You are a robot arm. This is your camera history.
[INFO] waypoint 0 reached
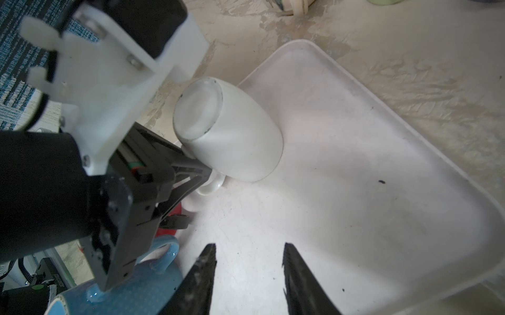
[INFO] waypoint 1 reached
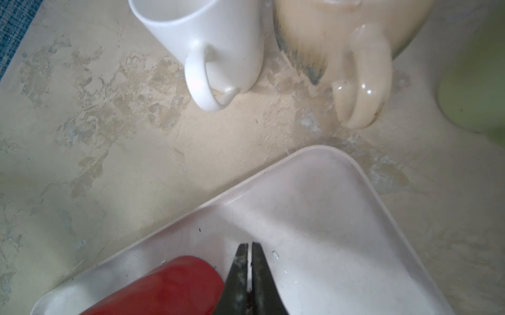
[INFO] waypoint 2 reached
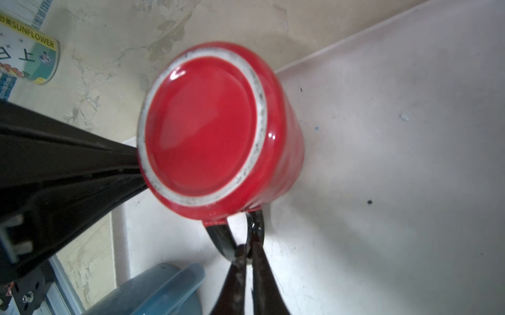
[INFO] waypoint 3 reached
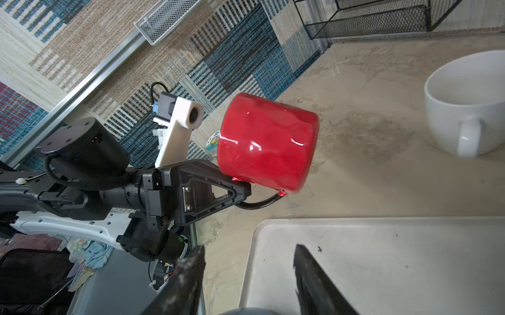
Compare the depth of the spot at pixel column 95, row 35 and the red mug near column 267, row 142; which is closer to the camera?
The red mug near column 267, row 142

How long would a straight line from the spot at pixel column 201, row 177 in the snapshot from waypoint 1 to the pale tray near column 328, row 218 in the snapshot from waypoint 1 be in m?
0.126 m

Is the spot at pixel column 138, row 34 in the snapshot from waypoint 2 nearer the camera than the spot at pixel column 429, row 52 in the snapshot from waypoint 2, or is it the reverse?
The spot at pixel column 429, row 52 in the snapshot from waypoint 2

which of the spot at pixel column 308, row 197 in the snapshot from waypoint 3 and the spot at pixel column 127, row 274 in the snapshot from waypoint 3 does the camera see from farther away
The spot at pixel column 127, row 274 in the snapshot from waypoint 3

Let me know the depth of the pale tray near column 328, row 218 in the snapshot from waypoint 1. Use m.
0.148 m

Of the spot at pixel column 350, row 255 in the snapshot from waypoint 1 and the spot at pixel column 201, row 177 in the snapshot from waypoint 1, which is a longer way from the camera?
The spot at pixel column 201, row 177 in the snapshot from waypoint 1

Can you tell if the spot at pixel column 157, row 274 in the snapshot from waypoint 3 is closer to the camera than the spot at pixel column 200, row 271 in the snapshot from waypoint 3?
No

